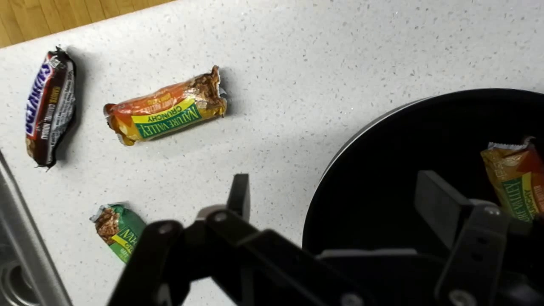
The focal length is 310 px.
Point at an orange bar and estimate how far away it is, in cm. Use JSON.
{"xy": [168, 106], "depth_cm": 29.0}
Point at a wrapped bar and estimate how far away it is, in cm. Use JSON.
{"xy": [513, 176], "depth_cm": 27.6}
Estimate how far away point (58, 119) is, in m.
0.317
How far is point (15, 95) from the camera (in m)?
0.332
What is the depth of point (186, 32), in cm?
29.7
